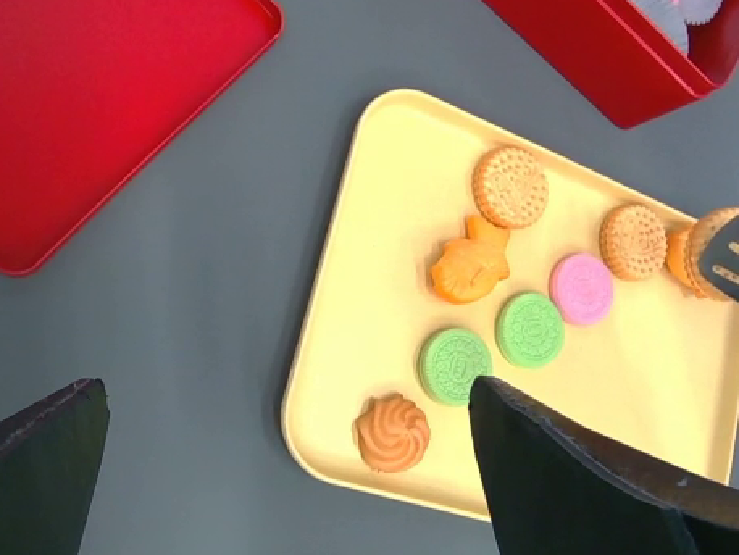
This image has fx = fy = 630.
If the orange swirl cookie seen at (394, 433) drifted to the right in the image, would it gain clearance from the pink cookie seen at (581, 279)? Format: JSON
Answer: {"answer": "no"}
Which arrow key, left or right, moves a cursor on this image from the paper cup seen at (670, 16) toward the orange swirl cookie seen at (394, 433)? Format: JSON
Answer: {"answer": "left"}
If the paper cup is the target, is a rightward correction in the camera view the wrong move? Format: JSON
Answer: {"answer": "no"}
